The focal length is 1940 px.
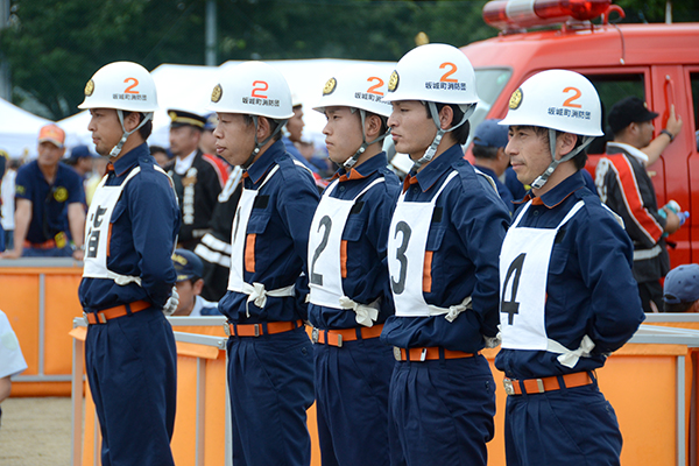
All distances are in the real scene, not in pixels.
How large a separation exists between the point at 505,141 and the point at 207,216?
5537mm

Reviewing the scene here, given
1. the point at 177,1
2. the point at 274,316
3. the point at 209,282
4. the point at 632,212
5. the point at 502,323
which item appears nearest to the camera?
the point at 502,323

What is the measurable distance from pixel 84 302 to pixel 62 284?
31.7 ft

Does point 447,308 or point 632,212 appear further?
point 632,212

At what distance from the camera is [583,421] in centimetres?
729

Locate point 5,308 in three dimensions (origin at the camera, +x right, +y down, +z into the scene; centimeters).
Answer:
(-355, 77, 2002)

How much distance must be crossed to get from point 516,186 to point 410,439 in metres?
7.82

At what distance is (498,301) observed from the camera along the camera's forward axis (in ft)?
26.2

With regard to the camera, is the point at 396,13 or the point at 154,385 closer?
the point at 154,385

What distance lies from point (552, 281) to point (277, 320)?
2.70 meters

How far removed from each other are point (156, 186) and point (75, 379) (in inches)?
107

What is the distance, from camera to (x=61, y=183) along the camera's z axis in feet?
74.2

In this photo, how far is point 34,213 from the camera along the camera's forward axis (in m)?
22.6

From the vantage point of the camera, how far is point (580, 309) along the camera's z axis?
24.3ft

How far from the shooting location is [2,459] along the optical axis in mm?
15444

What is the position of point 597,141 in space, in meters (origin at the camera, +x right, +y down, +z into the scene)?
(1.91, -0.71, 15.03)

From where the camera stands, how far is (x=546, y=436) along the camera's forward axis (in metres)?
7.34

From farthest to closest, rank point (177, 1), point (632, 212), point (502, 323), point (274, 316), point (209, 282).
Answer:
1. point (177, 1)
2. point (209, 282)
3. point (632, 212)
4. point (274, 316)
5. point (502, 323)

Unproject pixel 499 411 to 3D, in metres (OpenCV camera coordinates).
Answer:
(0.80, 0.95, 10.33)

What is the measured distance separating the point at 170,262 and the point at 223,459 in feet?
3.64

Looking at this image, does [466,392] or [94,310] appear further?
[94,310]

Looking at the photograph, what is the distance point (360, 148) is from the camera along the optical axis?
31.6 ft

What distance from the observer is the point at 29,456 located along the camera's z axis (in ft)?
51.2
